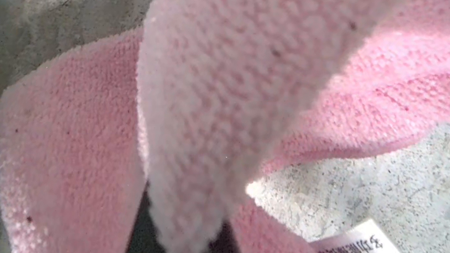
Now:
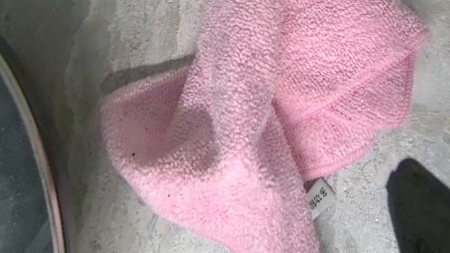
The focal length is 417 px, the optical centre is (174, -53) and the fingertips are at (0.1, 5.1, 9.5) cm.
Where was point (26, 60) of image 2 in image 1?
out of view
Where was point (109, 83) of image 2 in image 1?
[27, 54]
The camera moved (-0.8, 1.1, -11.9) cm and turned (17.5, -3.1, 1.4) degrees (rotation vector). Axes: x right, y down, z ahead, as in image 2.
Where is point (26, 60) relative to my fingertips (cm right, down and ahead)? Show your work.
In image 1: out of view, so can't triangulate
Estimated depth ≈ 29.1 cm
Right of the camera ≈ -10.4 cm
Down from the camera ≈ 7.4 cm
From the fingertips = (right, down, depth) − fingertips = (-10.4, 7.4, 29.1) − (0.1, 5.1, 9.5) = (-10.5, 2.3, 19.6) cm
Between the fingers? no
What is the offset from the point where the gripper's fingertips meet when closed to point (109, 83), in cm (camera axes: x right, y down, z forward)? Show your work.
In image 1: (27, 54)
Lens distortion: small
Corrected for the turn = (27, 54) rotated by (-17.5, 3.1, -1.4) degrees = (38, 207)
Shift in y = 207 − 83 = 124 px
Pixels from centre = 207 − (-53) = 260 px
Depth = (focal length × move down − pixels from centre × move ahead) / shift = (417 × 1.1 − 260 × (-11.9)) / 124 = (458.7 − (-3094)) / 124 = 3552.7 / 124 = 28.7 cm
Right of the camera ≈ -4.5 cm
Down from the camera ≈ 8.7 cm
From the fingertips = (right, down, depth) − fingertips = (-4.5, 8.7, 28.7) − (0.1, 5.1, 9.5) = (-4.6, 3.6, 19.2) cm
Between the fingers? no
